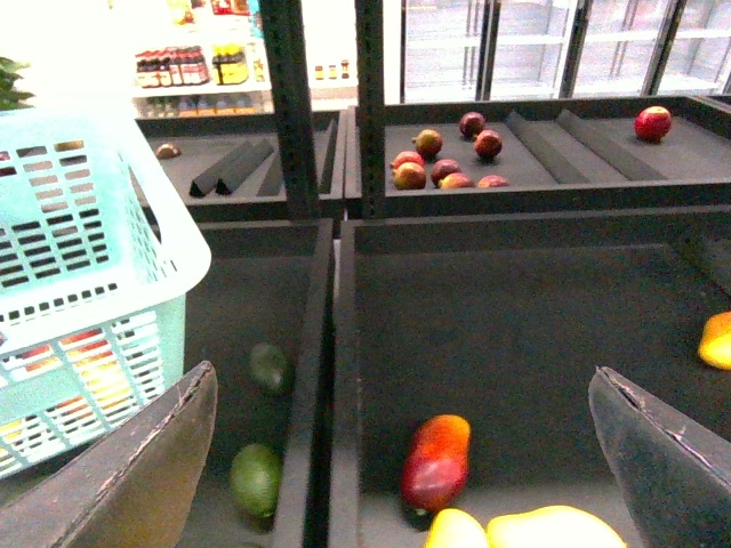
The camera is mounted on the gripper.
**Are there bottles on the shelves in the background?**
Yes, there are.

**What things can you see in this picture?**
A pale green plastic basket, black display bins with scattered fruit, shelves of bottles, and two gripper fingers.

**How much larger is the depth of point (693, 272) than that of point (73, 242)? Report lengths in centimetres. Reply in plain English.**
Measured from the camera, point (693, 272) sits behind point (73, 242) by 39.3 centimeters.

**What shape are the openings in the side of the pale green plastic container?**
Rectangular slots

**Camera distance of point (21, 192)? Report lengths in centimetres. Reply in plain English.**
The camera sees point (21, 192) at a depth of 42.8 centimeters.

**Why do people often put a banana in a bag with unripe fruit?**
The banana gives off ethylene gas, which helps the other fruit ripen faster.

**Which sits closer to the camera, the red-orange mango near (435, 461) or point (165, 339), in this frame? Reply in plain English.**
Of the red-orange mango near (435, 461) and point (165, 339), the one in front from the camera's view is point (165, 339).

